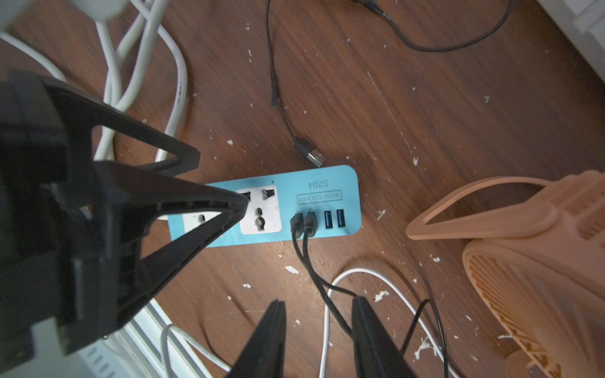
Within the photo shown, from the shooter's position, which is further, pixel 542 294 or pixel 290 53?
pixel 290 53

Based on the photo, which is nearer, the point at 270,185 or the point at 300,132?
the point at 270,185

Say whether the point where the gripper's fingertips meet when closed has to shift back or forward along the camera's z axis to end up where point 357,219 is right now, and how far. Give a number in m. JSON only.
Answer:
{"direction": "forward", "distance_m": 0.050}

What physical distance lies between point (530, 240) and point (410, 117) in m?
0.114

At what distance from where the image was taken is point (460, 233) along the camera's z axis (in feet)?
0.382

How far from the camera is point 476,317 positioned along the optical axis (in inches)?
7.03

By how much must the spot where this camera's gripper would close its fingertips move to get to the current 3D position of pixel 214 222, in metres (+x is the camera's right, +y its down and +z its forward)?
(-0.056, -0.033, 0.032)

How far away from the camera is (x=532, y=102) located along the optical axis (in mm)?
159

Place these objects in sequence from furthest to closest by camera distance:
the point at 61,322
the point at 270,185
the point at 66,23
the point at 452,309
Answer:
1. the point at 66,23
2. the point at 452,309
3. the point at 270,185
4. the point at 61,322

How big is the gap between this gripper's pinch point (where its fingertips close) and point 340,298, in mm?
112

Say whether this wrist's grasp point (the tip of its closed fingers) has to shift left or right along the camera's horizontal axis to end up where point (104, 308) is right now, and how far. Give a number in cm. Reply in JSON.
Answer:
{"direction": "left", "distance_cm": 8.1}

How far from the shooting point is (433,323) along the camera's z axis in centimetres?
18.4

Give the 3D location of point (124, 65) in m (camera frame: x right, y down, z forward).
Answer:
(-0.179, -0.114, 0.207)

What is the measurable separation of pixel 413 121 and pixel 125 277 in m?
0.203

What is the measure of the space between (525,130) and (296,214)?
0.603 feet

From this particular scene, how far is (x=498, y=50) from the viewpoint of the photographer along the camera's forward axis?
0.523 ft

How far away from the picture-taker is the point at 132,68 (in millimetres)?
207

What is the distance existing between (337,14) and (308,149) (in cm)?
10.5

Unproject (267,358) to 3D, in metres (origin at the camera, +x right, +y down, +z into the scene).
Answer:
(-0.013, 0.052, 0.071)

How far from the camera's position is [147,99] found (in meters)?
0.207

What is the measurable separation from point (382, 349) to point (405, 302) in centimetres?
14.9

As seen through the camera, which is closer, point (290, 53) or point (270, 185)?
point (270, 185)

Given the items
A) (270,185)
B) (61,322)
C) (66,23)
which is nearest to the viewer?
(61,322)

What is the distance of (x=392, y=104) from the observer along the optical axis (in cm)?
17.4

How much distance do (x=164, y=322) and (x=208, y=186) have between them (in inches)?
8.16

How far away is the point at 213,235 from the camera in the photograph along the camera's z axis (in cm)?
12.7

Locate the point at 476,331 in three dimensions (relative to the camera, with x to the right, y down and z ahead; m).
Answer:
(0.144, 0.112, 0.179)
